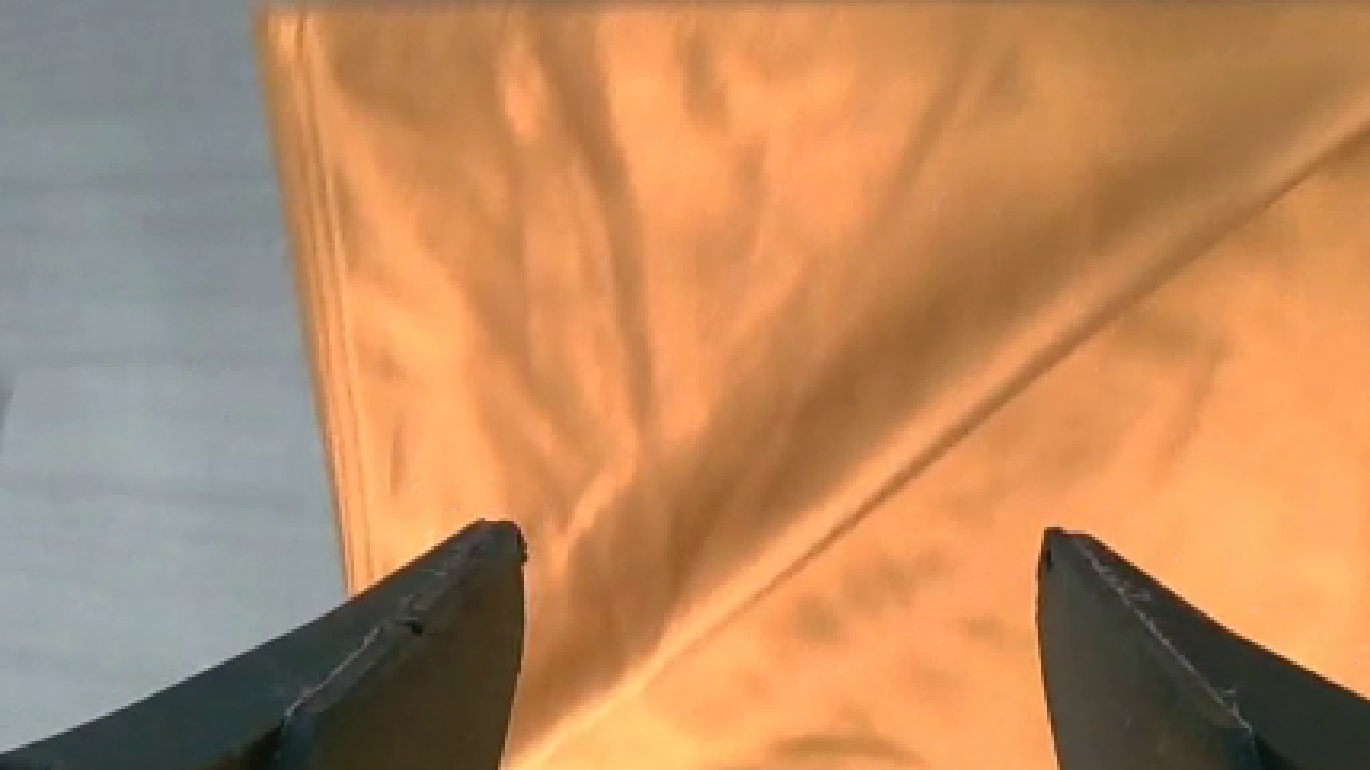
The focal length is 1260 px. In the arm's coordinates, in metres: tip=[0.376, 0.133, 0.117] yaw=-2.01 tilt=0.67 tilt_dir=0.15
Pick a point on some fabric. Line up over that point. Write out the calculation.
Fabric: pixel (787, 298)
Going straight down, the gripper lands at: (998, 345)
Offset right in the picture ~ -0.043 m
Offset up in the picture ~ 0.005 m
Picture right, in the arm's axes = (cos(yaw), sin(yaw)) = (cos(-2.01), sin(-2.01)) = (-0.425, -0.905)
Picture up, in the arm's axes = (-sin(yaw), cos(yaw)) = (0.905, -0.425)
Move = offset right * picture right + offset up * picture up = -0.043 * (-0.425, -0.905) + 0.005 * (0.905, -0.425) = (0.023, 0.037) m
Goal = tip + move = (0.376, 0.133) + (0.023, 0.037) = (0.399, 0.170) m
Length of the move = sqrt(0.023**2 + 0.037**2) = 0.044 m
Lined up before moving (within 0.02 m)? 0.044 >= 0.02, so no
